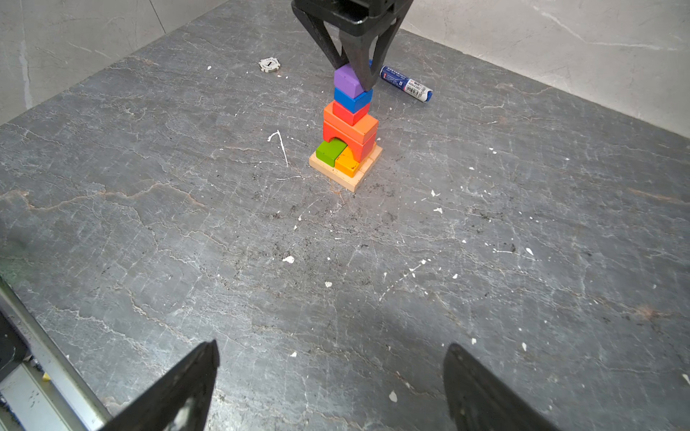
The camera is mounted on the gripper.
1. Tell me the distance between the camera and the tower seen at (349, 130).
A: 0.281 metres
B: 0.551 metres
A
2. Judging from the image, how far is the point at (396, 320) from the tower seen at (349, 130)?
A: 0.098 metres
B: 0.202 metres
B
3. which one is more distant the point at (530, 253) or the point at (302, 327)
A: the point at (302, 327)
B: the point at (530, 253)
B
